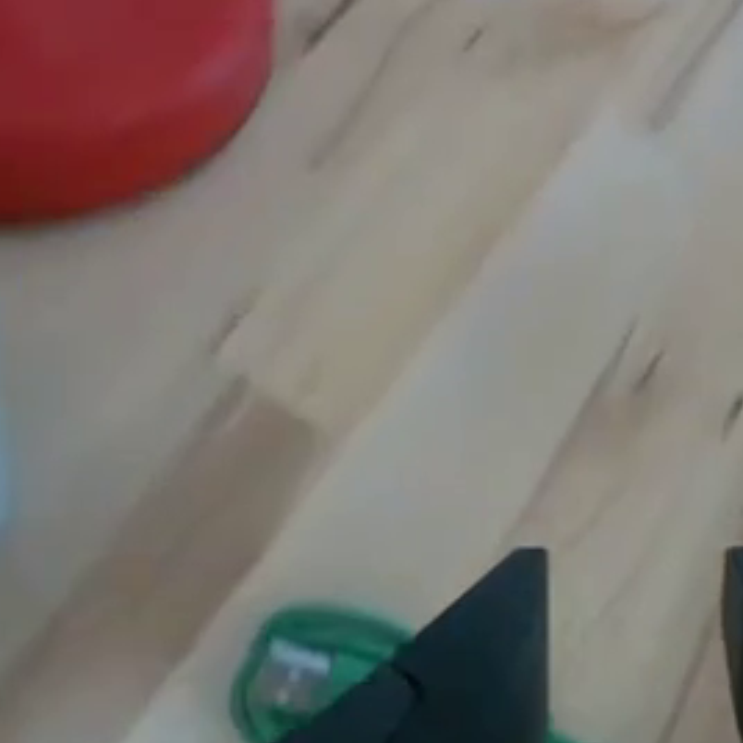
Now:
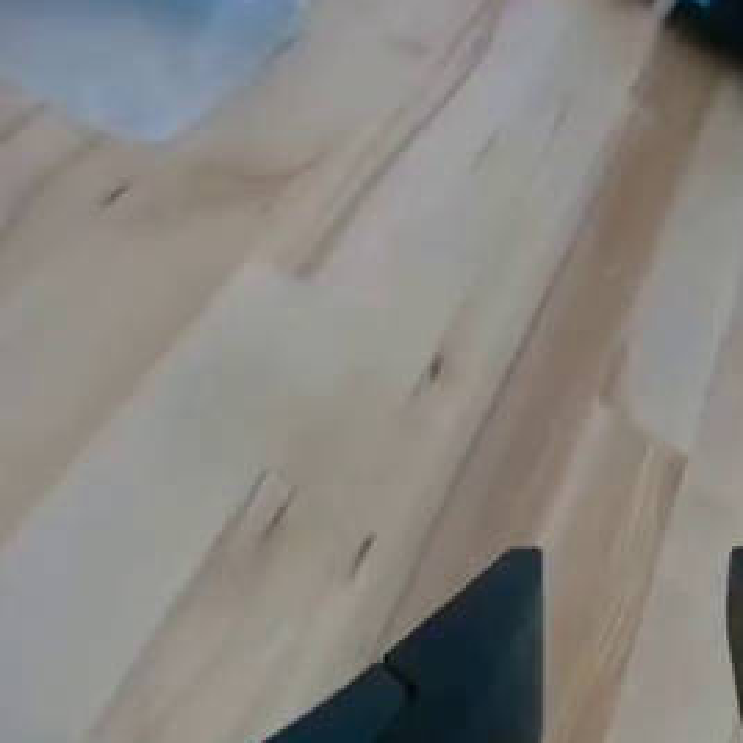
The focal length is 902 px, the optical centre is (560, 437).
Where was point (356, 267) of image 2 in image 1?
[707, 118]
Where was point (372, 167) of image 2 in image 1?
[715, 16]
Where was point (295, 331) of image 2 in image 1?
[653, 180]
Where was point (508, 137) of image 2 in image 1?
out of view
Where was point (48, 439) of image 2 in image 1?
[433, 274]
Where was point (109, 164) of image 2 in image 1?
[466, 8]
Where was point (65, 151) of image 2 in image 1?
out of view
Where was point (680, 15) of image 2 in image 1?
out of view
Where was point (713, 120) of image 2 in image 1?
out of view
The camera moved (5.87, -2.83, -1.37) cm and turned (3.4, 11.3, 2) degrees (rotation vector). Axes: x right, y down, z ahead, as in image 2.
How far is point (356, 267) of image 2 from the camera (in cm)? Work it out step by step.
In image 1: (707, 118)
Lens distortion: small
With the camera's turn undone = (707, 118) rotated by (-3.4, -11.3, -2) degrees = (517, 179)
Parallax in x = 517 - 356 = 161 px
Pixels from centre = 517 - 560 = -43 px
Depth = (focal length * move right - pixels from centre * move ahead) / parallax = (902 * 5.87 - (-43) * (-1.37)) / 161 = (5294.74 - 58.91) / 161 = 5235.83 / 161 = 32.5 cm
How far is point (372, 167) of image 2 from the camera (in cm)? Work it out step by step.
In image 1: (715, 16)
Lens distortion: small
With the camera's turn undone = (715, 16) rotated by (-3.4, -11.3, -2) degrees = (521, 82)
Parallax in x = 521 - 372 = 149 px
Pixels from centre = 521 - 560 = -39 px
Depth = (focal length * move right - pixels from centre * move ahead) / parallax = (902 * 5.87 - (-39) * (-1.37)) / 149 = (5294.74 - 53.43) / 149 = 5241.31 / 149 = 35.2 cm
